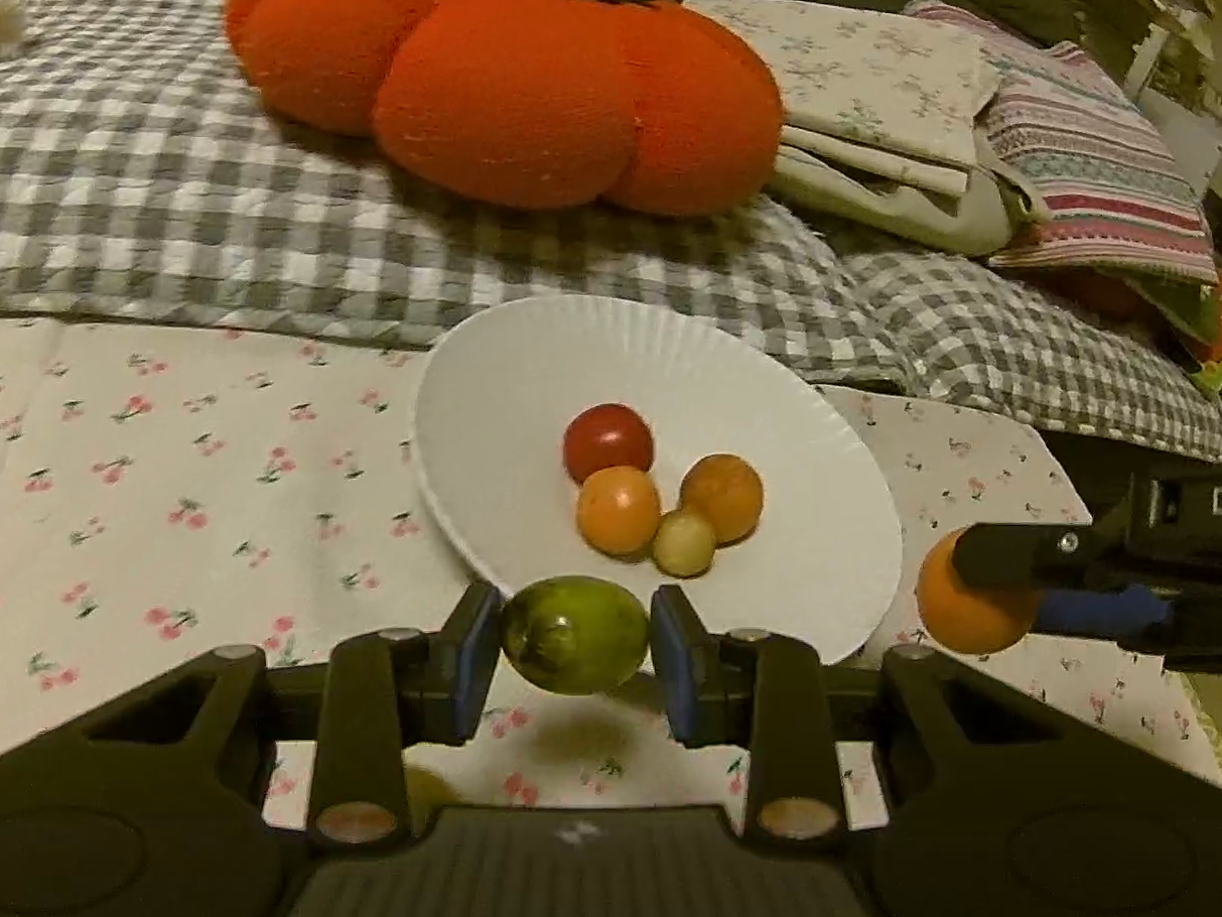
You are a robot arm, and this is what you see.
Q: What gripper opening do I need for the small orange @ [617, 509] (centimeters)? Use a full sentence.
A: The estimated width of the small orange @ [617, 509] is 3.2 cm.
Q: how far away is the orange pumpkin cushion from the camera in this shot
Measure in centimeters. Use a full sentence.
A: The photo places the orange pumpkin cushion at a depth of 32.1 cm.
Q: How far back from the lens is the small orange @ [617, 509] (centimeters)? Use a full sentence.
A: The distance between the camera and the small orange @ [617, 509] comes out to 28.2 cm.
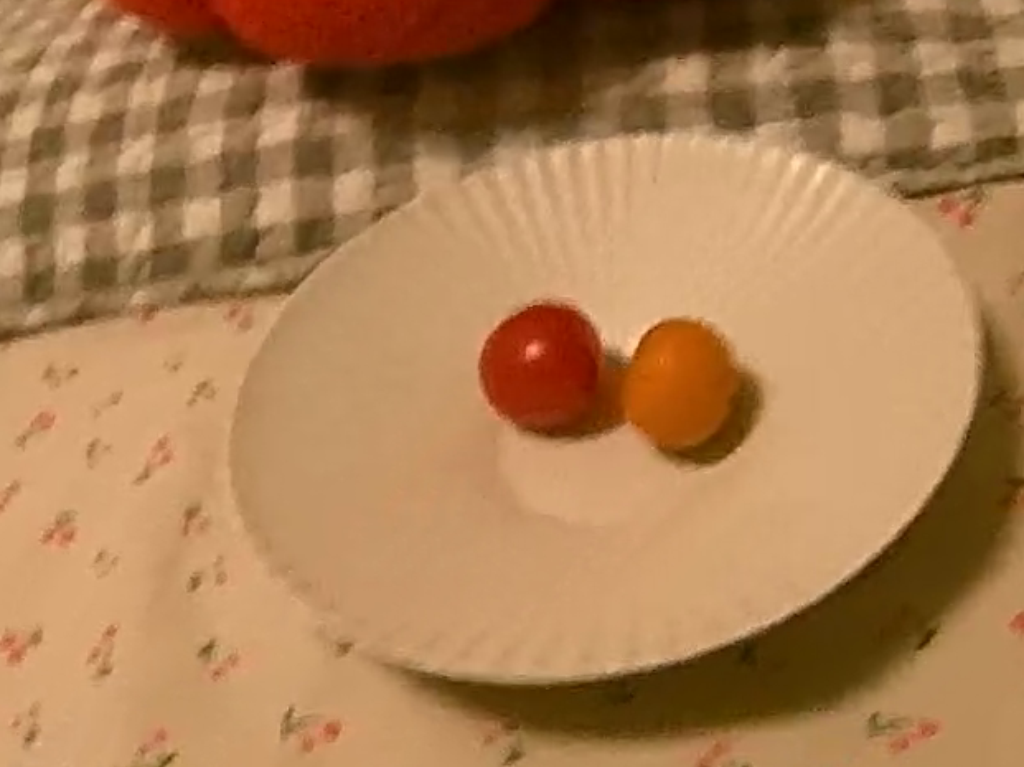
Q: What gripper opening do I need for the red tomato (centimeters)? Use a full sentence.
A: The estimated width of the red tomato is 3.6 cm.
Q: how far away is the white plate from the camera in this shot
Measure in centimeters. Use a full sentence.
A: The photo places the white plate at a depth of 33.9 cm.
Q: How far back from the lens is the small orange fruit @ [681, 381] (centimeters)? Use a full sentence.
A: The distance between the camera and the small orange fruit @ [681, 381] comes out to 32.8 cm.
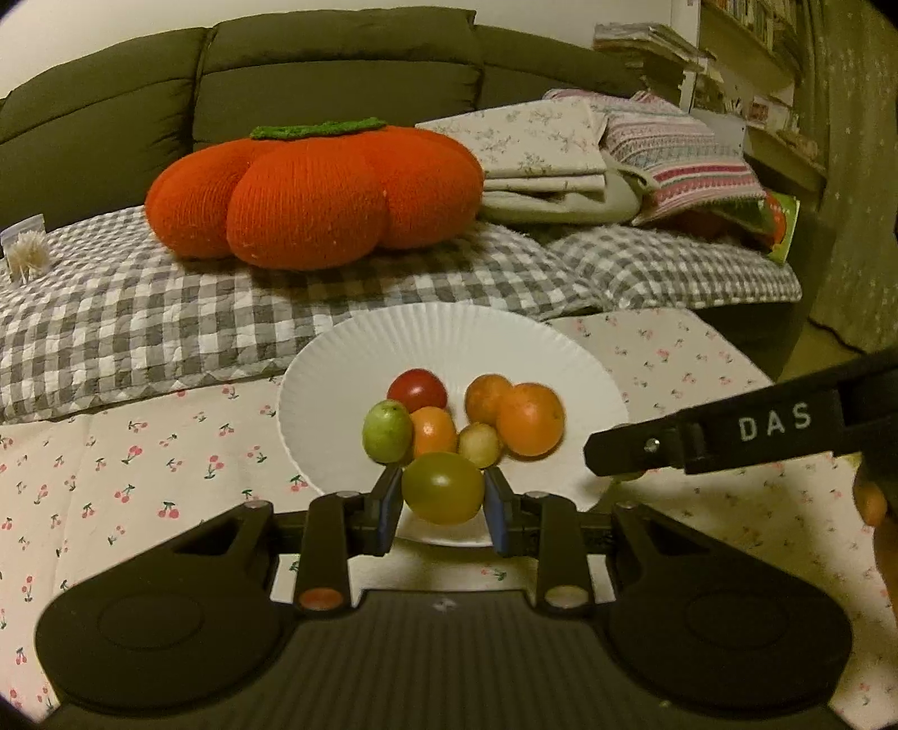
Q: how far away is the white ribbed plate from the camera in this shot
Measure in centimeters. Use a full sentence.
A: The photo places the white ribbed plate at a depth of 27.5 cm.
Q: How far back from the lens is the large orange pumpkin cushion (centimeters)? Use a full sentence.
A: The distance between the camera and the large orange pumpkin cushion comes out to 27.4 cm.
